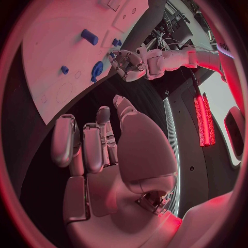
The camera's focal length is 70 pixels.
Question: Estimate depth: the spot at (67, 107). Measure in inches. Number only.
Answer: 9.3

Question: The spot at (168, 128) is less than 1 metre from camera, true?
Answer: No.

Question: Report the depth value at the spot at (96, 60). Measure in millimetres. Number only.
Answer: 202

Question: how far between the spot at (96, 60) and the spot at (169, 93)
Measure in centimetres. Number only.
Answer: 352.6

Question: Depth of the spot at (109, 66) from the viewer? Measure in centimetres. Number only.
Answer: 34.5

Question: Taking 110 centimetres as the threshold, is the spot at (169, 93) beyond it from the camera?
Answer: Yes.

